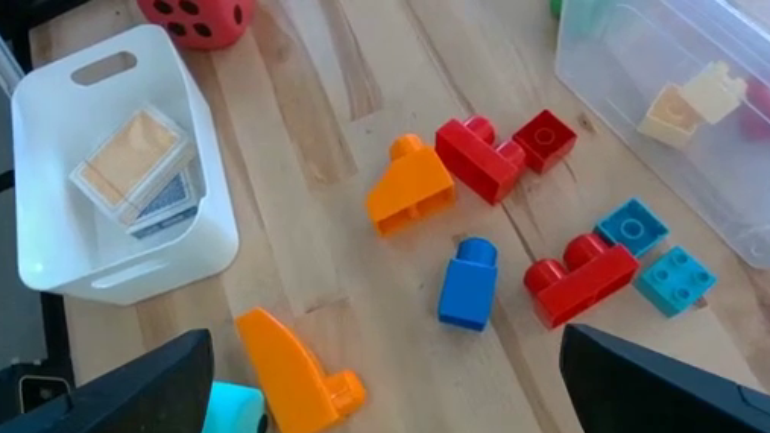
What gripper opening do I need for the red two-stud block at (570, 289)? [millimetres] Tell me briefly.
Close to 40 millimeters.
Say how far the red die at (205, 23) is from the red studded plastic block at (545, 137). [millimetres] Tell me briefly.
Somewhere around 306 millimeters.
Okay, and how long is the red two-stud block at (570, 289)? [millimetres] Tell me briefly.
Looks like 65 millimeters.
